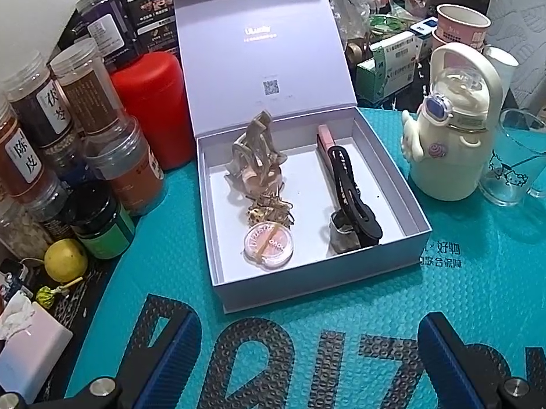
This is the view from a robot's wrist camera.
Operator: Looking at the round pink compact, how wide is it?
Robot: 5.7 cm
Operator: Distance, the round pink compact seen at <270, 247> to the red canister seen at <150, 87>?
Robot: 24.7 cm
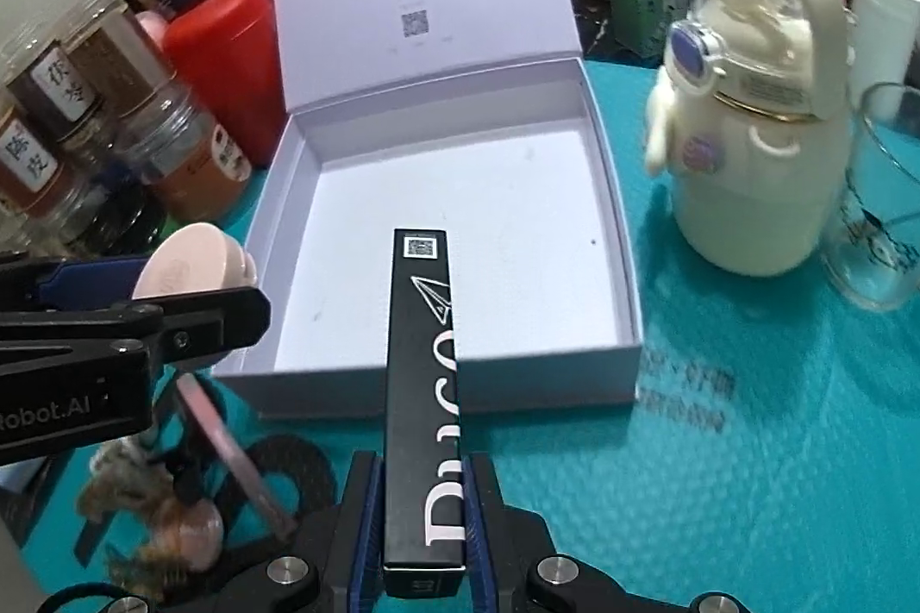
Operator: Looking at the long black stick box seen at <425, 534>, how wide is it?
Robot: 1.8 cm
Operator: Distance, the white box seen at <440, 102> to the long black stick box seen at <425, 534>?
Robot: 32.9 cm
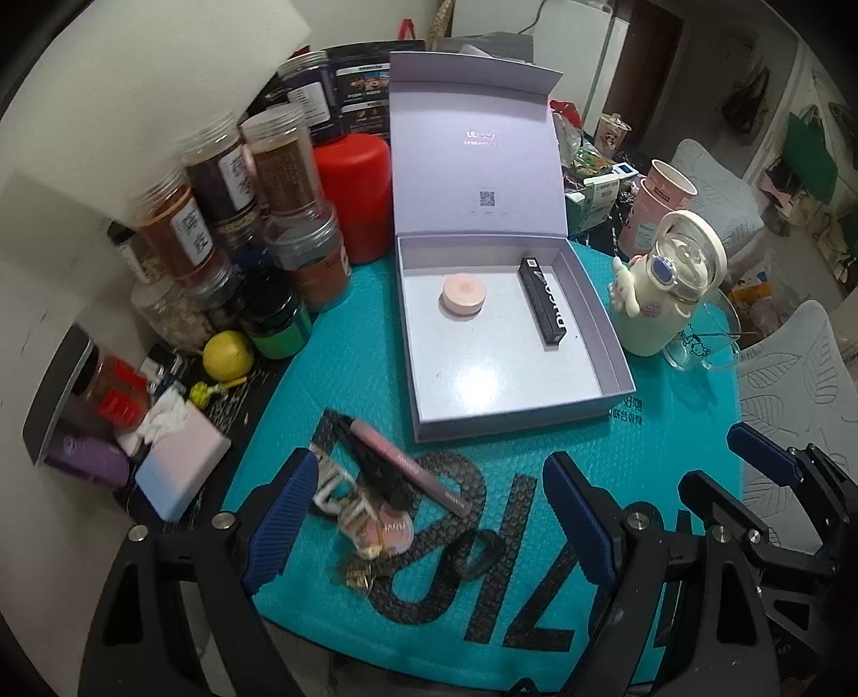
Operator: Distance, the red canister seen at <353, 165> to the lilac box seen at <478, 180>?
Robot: 15.1 cm
